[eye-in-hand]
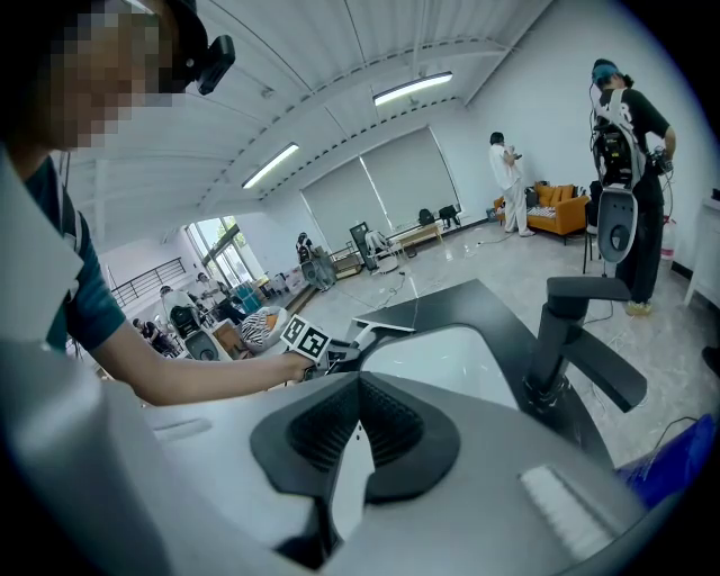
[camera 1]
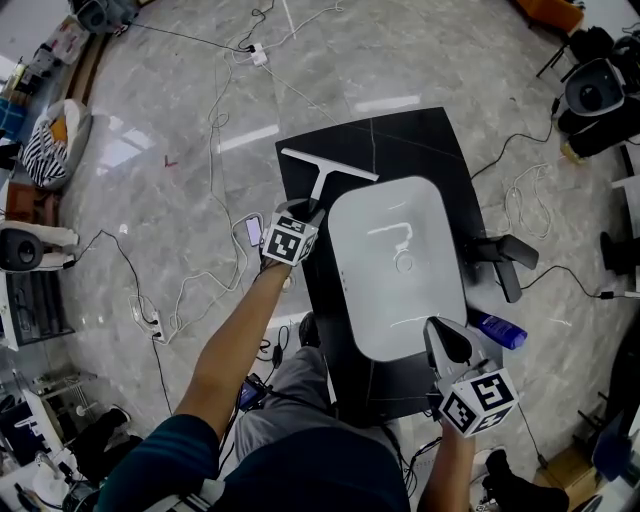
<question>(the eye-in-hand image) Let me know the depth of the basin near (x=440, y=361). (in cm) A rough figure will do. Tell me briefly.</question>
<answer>Approximately 37 cm.</answer>
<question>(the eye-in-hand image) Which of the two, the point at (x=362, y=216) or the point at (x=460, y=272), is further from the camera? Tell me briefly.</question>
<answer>It's the point at (x=362, y=216).</answer>
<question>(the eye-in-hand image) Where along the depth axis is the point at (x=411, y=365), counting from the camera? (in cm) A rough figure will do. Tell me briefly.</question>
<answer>The depth is 39 cm.</answer>
